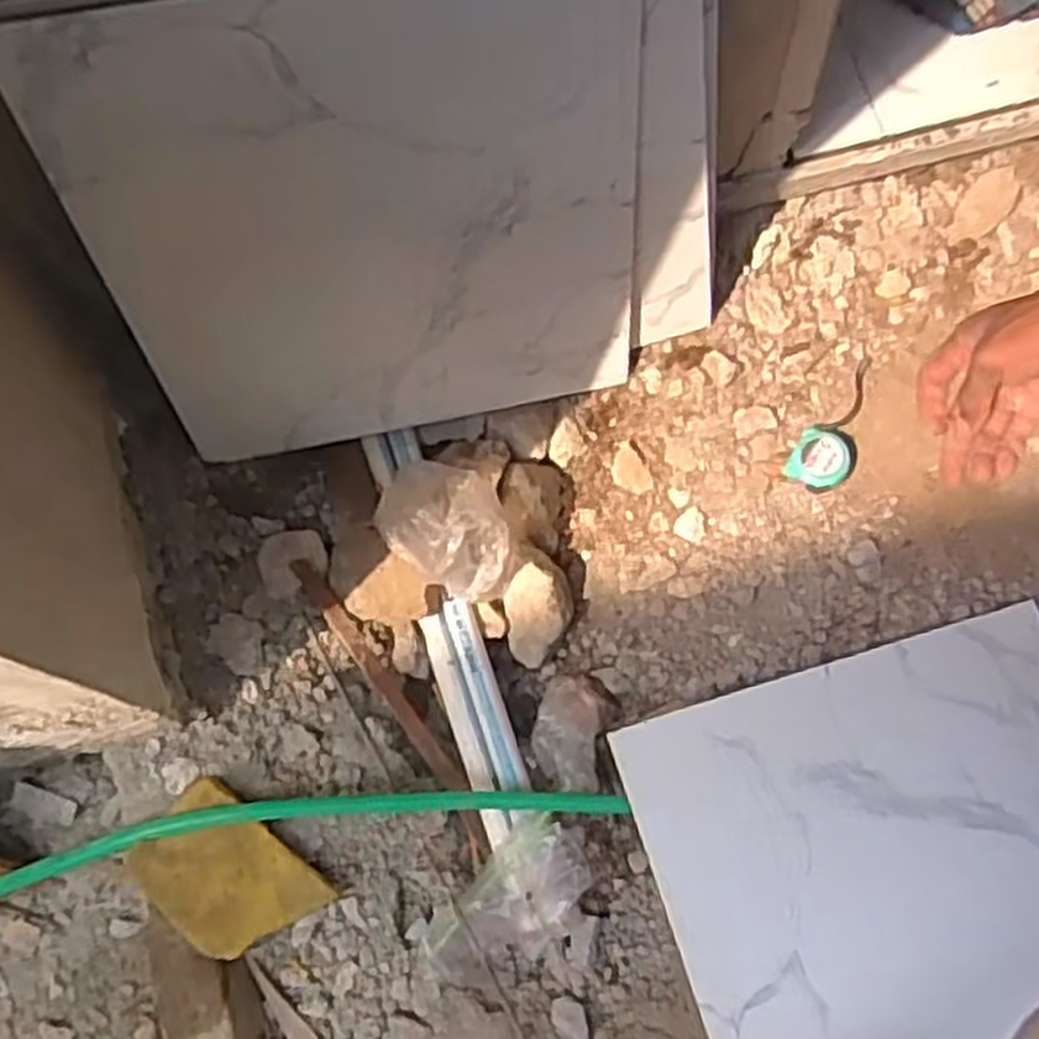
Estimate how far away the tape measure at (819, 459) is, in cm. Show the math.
Edges: (837, 428), (809, 491)
Actual size ≈ 7.8 cm
Size in pixels = √((837 - 809)² + (491 - 428)²) = 69 px
Focal length ≈ 990 px
Distance = focal length · actual size / size in pixels = 990 · 7.8 / 69 = 111.9 cm
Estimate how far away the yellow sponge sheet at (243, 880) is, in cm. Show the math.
Edges: (185, 789), (317, 913)
Actual size ≈ 17.9 cm
Size in pixels = √((317 - 185)² + (913 - 789)²) = 181 px
Distance = focal length · actual size / size in pixels = 990 · 17.9 / 181 = 97.9 cm
